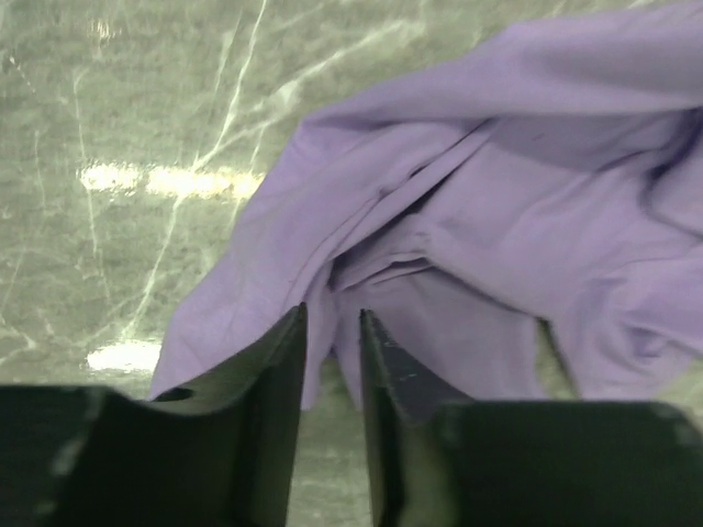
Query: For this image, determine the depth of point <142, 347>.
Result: 23.5 cm
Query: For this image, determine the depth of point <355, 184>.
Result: 21.3 cm
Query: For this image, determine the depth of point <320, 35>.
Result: 24.5 cm
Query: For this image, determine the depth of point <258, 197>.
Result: 23.2 cm
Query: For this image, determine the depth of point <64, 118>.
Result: 22.6 cm
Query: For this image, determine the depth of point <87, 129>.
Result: 22.7 cm
